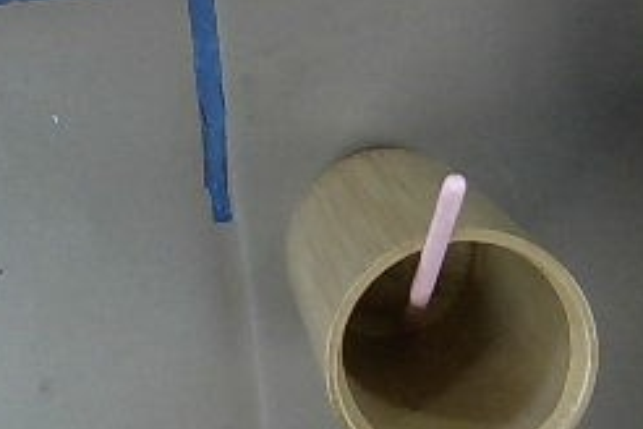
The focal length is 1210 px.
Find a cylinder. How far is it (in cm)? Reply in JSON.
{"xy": [456, 393], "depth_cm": 41.6}
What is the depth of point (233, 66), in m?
0.463
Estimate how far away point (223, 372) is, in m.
0.493
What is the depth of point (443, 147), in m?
0.472
